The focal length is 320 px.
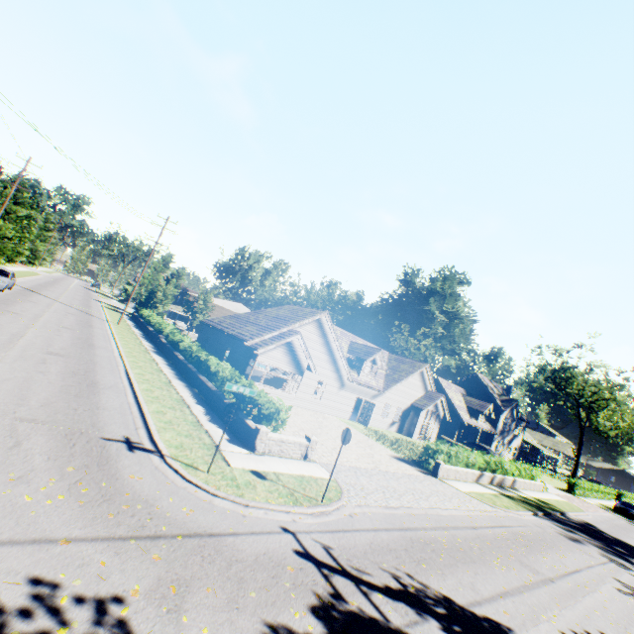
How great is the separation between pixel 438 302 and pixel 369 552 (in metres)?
70.5

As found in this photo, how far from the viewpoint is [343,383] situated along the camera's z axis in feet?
90.1

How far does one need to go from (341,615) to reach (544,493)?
33443 millimetres

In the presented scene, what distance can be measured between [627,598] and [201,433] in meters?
16.9

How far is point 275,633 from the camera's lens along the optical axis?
188 inches

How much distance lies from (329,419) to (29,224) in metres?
56.6

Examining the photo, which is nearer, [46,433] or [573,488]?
[46,433]

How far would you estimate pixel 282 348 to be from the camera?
22.1m

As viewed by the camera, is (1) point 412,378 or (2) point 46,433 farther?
(1) point 412,378

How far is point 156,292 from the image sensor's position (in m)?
43.9

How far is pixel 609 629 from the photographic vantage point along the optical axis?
8930 mm

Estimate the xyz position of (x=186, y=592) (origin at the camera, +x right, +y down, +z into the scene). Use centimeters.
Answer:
(-201, 425, 488)

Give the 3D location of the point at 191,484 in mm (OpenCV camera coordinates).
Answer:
(-3139, 4206, 7941)

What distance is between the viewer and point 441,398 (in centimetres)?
3366

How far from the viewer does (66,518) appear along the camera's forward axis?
17.7ft

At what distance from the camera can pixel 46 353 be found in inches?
547

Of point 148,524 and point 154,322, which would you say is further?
point 154,322

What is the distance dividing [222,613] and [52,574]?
2431mm

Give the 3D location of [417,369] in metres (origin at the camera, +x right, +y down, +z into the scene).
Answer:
(10.44, 5.40, 32.91)

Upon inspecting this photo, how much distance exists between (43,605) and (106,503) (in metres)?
2.29

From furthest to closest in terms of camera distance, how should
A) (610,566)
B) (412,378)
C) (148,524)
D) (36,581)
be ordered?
(412,378), (610,566), (148,524), (36,581)

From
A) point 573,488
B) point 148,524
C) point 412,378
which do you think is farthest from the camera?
point 573,488

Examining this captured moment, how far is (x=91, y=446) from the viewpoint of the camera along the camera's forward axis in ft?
26.1
